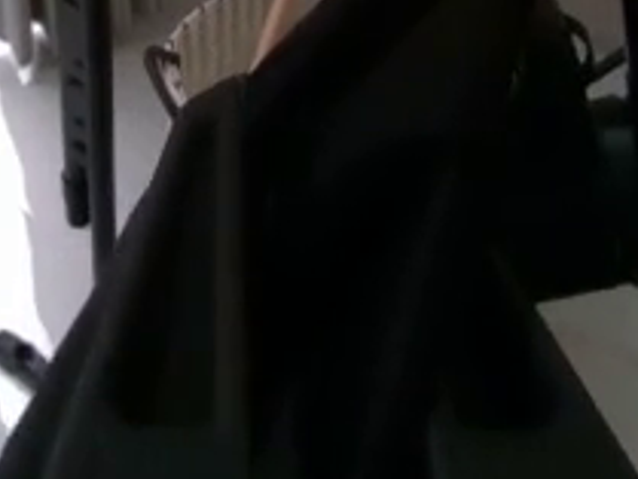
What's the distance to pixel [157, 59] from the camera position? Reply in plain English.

About 1.02 m.

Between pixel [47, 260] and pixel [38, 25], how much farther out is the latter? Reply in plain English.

Estimated 0.23 m.

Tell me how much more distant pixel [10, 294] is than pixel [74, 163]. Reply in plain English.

It's 0.50 m deeper.

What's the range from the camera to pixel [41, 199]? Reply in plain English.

1.45 m, roughly.

